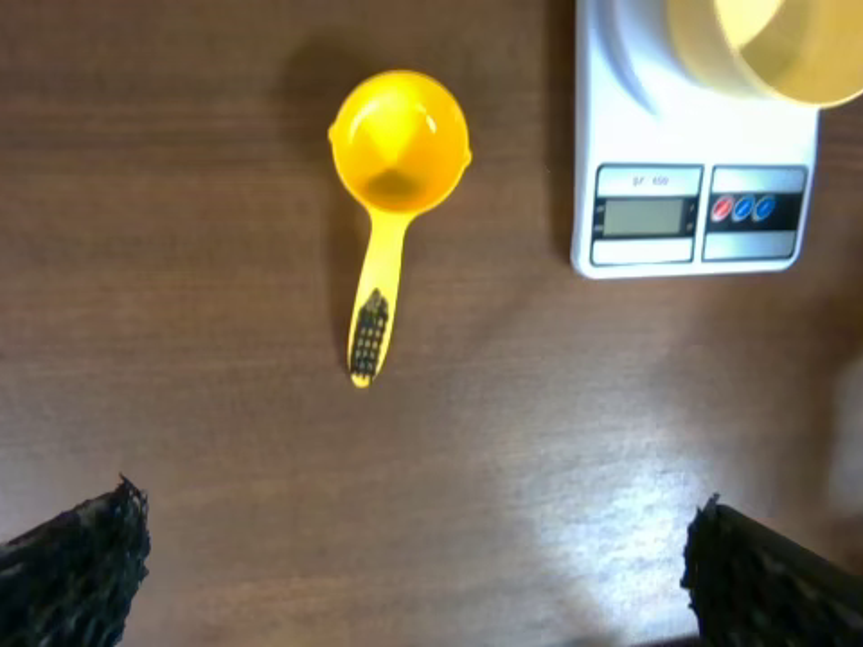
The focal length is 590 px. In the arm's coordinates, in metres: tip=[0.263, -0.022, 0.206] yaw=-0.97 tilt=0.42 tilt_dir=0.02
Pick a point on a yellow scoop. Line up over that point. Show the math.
Yellow scoop: pixel (400, 137)
Spot straight below the gripper: (323, 343)
Offset right in the picture ≈ 0.039 m
Offset up in the picture ≈ 0.106 m
Picture right, in the arm's axes = (cos(yaw), sin(yaw)) = (cos(-0.97), sin(-0.97)) = (0.565, -0.825)
Picture up, in the arm's axes = (-sin(yaw), cos(yaw)) = (0.825, 0.565)
Move = offset right × picture right + offset up × picture up = 0.039 × (0.565, -0.825) + 0.106 × (0.825, 0.565) = (0.109, 0.028) m
Target = tip + move = (0.263, -0.022) + (0.109, 0.028) = (0.372, 0.006) m
Distance to move = √(0.109² + 0.028²) = 0.113 m
Lined up already (within 0.02 m)? 0.113 ≥ 0.02, so no
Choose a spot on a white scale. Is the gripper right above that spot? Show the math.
White scale: pixel (696, 155)
Spot straight below the gripper: (323, 343)
Offset right in the picture ≈ 0.205 m
Offset up in the picture ≈ 0.104 m
Picture right, in the arm's axes = (cos(yaw), sin(yaw)) = (cos(-0.97), sin(-0.97)) = (0.565, -0.825)
Picture up, in the arm's axes = (-sin(yaw), cos(yaw)) = (0.825, 0.565)
Move = offset right × picture right + offset up × picture up = 0.205 × (0.565, -0.825) + 0.104 × (0.825, 0.565) = (0.202, -0.110) m
Target = tip + move = (0.263, -0.022) + (0.202, -0.110) = (0.465, -0.132) m
Distance to move = √(0.202² + (-0.110)²) = 0.230 m
Lined up (within 0.02 m)? 0.230 ≥ 0.02, so no
